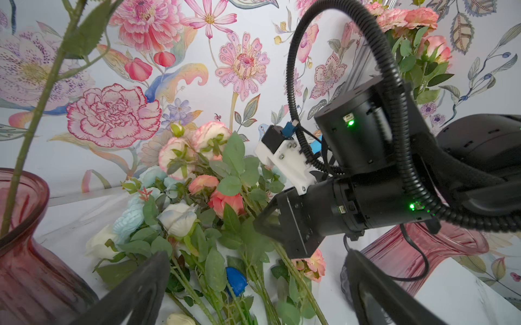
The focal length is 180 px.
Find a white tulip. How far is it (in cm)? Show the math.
Pixel: (96, 248)
Edges: (95, 234), (113, 256)
Apparent size = √((113 − 95)² + (256 − 234)²) = 28 px
Real size ≈ 4.3 cm
Distance from the camera = focal length × real size / apparent size = 180 × 4.3 / 28 = 27.6 cm
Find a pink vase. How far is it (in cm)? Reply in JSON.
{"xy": [391, 253], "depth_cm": 28.9}
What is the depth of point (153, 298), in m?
0.084
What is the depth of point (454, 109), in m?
0.524
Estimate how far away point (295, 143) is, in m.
0.215
